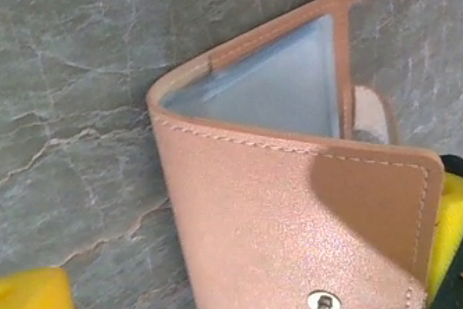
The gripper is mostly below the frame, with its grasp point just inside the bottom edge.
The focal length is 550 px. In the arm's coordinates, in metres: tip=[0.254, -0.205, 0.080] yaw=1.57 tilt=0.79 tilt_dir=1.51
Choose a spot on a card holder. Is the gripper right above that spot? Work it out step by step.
Card holder: at (307, 221)
Going straight down, the gripper lands at: (65, 150)
Gap right in the picture ≈ 0.039 m
Gap up in the picture ≈ -0.020 m
Picture right, in the arm's axes = (cos(yaw), sin(yaw)) = (cos(1.57), sin(1.57)) = (0.001, 1.000)
Picture up, in the arm's axes = (-sin(yaw), cos(yaw)) = (-1.000, 0.001)
Move = gap right × picture right + gap up × picture up = 0.039 × (0.001, 1.000) + (-0.020) × (-1.000, 0.001) = (0.020, 0.039) m
Goal = tip + move = (0.254, -0.205) + (0.020, 0.039) = (0.274, -0.166) m
Length of the move = √(0.020² + 0.039²) = 0.044 m
Lined up (within 0.02 m)? 0.044 ≥ 0.02, so no
